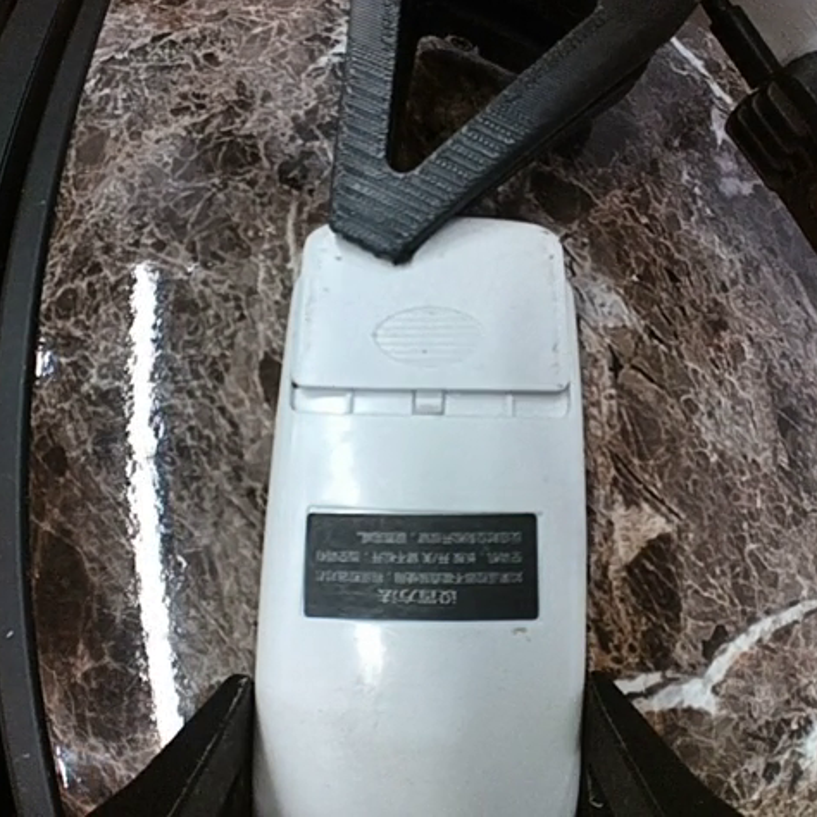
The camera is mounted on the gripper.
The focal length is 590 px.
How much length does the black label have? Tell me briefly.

From one end to the other, the black label is roughly 3.6 centimeters.

